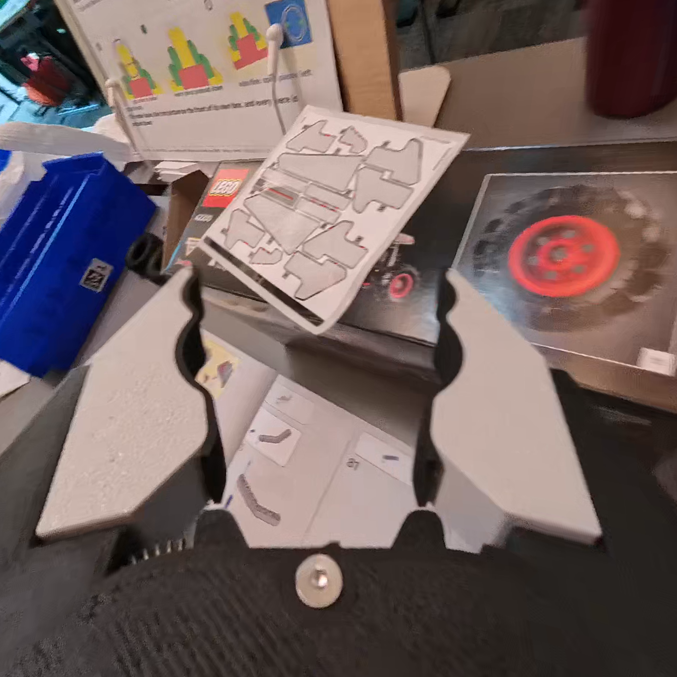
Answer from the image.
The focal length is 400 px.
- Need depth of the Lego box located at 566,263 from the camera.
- 14 centimetres
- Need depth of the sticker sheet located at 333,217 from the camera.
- 19 centimetres
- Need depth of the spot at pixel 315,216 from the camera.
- 20 centimetres
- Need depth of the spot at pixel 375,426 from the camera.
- 30 centimetres
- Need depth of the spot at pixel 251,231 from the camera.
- 22 centimetres
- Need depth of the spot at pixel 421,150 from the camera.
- 18 centimetres
